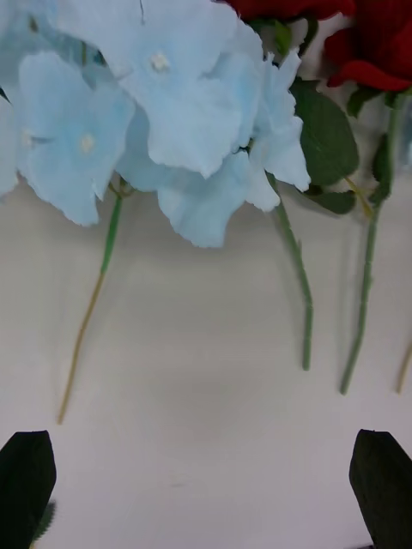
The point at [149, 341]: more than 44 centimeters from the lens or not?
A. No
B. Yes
A. No
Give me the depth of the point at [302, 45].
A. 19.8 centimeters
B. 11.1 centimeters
A. 19.8 centimeters
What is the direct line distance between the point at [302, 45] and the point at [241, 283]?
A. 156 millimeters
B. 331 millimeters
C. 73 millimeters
A. 156 millimeters
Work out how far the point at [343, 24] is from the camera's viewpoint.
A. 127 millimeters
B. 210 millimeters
B. 210 millimeters
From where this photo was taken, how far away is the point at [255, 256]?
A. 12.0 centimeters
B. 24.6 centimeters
B. 24.6 centimeters
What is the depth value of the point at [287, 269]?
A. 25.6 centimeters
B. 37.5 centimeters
A. 25.6 centimeters
